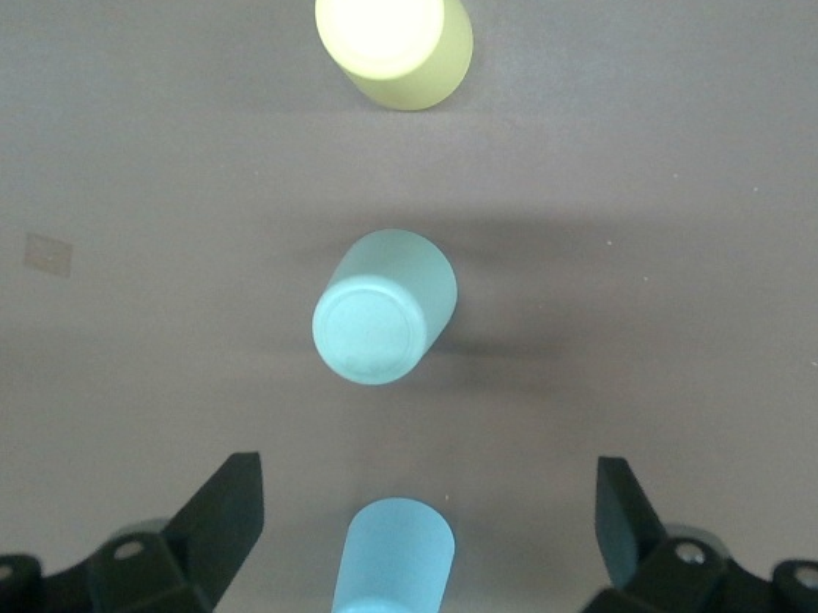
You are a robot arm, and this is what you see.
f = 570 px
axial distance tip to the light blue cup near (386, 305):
11.0 centimeters
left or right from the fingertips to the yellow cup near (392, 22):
left
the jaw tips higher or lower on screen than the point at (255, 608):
higher
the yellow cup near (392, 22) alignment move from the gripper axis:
2.3 centimeters left; 15.3 centimeters up
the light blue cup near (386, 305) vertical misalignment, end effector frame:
2.7 centimeters up
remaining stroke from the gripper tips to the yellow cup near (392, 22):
9.9 centimeters
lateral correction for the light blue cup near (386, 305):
left
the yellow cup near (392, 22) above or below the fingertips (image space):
above
